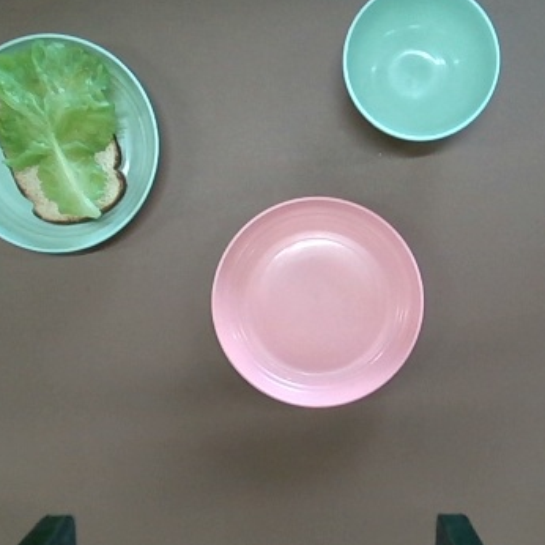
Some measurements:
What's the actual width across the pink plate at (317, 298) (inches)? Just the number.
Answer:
7.6
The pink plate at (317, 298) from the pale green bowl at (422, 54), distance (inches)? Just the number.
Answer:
9.7
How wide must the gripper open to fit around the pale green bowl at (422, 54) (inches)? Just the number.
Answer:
5.4
